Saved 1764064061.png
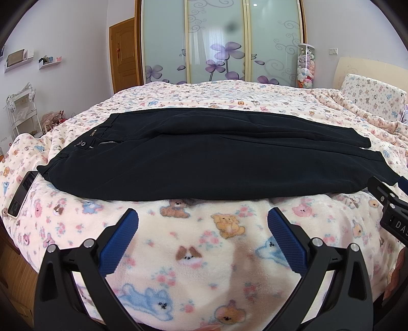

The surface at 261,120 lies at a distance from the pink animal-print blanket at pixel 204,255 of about 36 centimeters.
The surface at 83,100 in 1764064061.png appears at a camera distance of 190 centimeters.
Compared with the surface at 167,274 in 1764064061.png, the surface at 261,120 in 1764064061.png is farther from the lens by 27 centimeters.
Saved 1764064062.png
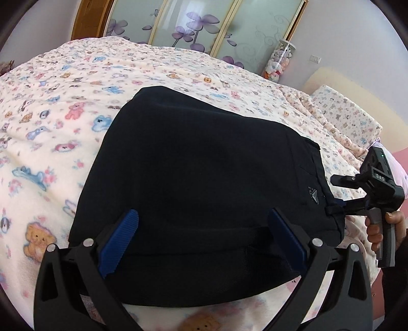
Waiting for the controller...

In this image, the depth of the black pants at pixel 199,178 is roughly 13 centimeters.
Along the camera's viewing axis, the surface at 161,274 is 8 centimeters out.
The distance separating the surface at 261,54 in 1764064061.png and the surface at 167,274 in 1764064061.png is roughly 239 centimeters.
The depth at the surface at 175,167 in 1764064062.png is 13 centimeters.
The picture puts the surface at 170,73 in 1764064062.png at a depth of 38 centimeters.
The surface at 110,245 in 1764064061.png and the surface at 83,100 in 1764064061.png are 294 centimeters apart.
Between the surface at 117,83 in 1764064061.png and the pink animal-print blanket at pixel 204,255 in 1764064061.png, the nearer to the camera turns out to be the pink animal-print blanket at pixel 204,255 in 1764064061.png.
